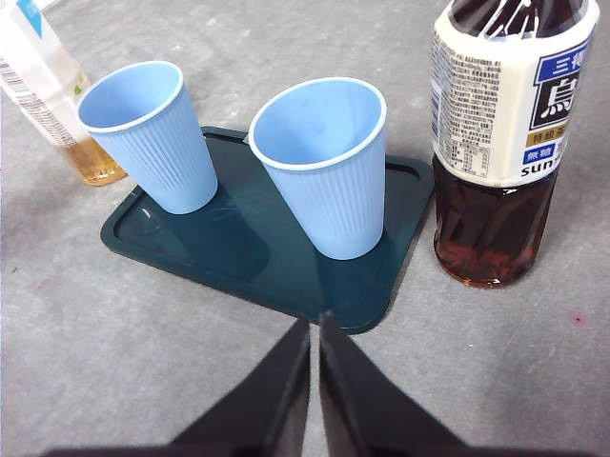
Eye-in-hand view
Guess how far the tea bottle @ (496, 133) is from the lens.

about 0.185 meters

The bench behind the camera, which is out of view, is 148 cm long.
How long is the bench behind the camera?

The bench behind the camera is 148 cm long.

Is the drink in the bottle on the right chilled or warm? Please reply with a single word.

Unknown

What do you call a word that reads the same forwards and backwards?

It is called a palindrome.

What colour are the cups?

Light blue

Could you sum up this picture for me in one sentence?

Two light blue cups stand on a dark rectangular tray on a grey surface, with a dark bottle to the right and part of another bottle at the upper left.

What's the depth to the point at (181, 111)?

about 0.314 meters

depth from camera for the point at (430, 387)

about 0.253 meters

